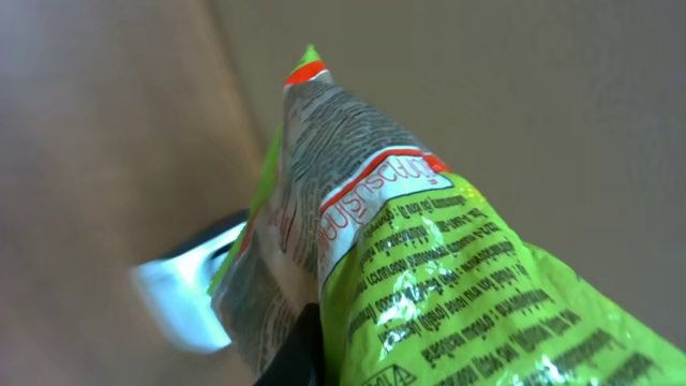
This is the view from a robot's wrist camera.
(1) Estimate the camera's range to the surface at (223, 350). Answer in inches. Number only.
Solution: 13.6
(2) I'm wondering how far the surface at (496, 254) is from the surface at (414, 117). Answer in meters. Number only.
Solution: 0.244
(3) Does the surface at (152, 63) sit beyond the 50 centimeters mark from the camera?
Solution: nope
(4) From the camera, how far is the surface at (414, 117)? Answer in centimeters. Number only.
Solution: 30.3
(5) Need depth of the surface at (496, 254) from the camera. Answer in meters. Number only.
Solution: 0.074
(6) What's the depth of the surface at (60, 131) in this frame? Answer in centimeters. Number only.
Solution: 26.2
